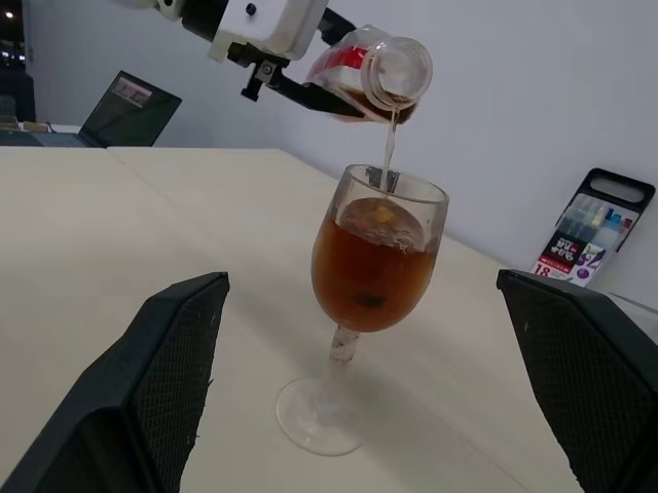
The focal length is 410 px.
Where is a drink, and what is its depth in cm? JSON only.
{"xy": [373, 269], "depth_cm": 20.8}
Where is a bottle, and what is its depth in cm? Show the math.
Pixel: (377, 71)
Edge pixels: (336, 44), (420, 99)
Size in the image = sqrt((420 - 336)^2 + (99 - 44)^2) = 100 px
Actual size ≈ 5.6 cm
Depth = focal length * actual size / size in the image = 410 * 5.6 / 100 = 23.0 cm
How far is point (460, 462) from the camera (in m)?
0.285
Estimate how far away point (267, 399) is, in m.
0.293
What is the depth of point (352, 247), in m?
0.210
